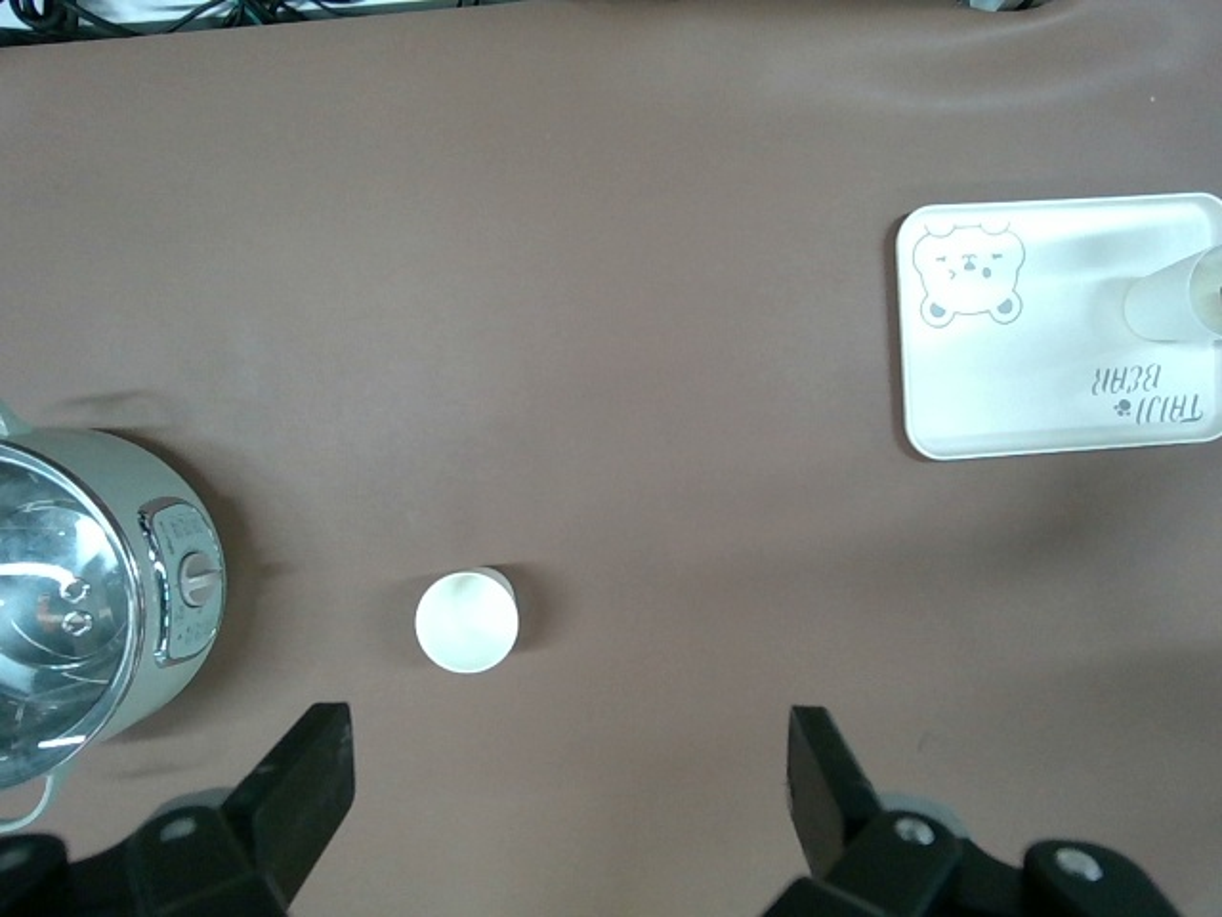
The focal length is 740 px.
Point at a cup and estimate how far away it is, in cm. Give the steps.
Pixel: (1173, 304)
Edge pixels: (1173, 264), (1173, 341)
Size in the image = 341 - 264 = 77 px
Physical size ≈ 6.3 cm
Distance = focal length * physical size / size in the image = 740 * 6.3 / 77 = 60.5 cm
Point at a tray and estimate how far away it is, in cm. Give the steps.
Pixel: (1024, 362)
Edge pixels: (1057, 201), (1069, 449)
Size in the image = sqrt((1069 - 1057)^2 + (449 - 201)^2) = 248 px
Physical size ≈ 22.1 cm
Distance = focal length * physical size / size in the image = 740 * 22.1 / 248 = 65.9 cm
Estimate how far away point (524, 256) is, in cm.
63.1
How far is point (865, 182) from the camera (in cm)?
64.4
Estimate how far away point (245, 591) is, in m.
0.63
